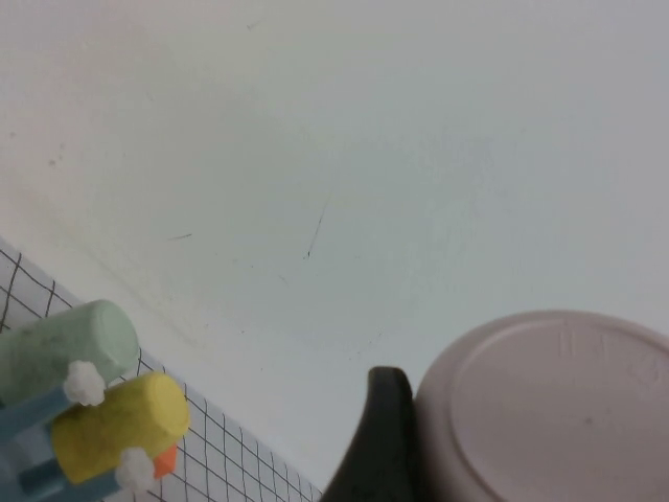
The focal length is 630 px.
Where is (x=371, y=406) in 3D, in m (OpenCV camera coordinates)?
(0.005, 0.024, 0.101)

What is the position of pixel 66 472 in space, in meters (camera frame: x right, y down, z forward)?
(-0.154, 0.122, 0.364)

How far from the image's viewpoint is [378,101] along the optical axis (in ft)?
1.917

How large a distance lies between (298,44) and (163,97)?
0.448 feet

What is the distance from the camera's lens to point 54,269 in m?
0.692

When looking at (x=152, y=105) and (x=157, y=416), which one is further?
(x=152, y=105)

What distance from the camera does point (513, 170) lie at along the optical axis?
0.615 meters

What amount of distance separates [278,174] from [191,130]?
0.297 feet

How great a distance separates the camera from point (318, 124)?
597 millimetres

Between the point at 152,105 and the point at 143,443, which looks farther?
the point at 152,105

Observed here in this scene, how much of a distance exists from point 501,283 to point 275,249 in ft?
0.801

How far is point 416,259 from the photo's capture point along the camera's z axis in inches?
26.05

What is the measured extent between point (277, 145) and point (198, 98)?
0.084 meters

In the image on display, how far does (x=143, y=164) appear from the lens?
24.27 inches

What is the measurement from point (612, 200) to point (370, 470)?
2.027 ft

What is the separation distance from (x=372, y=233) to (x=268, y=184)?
116 mm

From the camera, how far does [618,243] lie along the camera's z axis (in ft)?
2.179

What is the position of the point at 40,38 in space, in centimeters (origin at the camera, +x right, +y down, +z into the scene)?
(-26.5, -19.6, 57.2)

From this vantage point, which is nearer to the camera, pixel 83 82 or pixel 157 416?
pixel 157 416

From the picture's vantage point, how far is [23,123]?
61.9cm

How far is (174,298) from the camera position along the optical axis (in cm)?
67.9
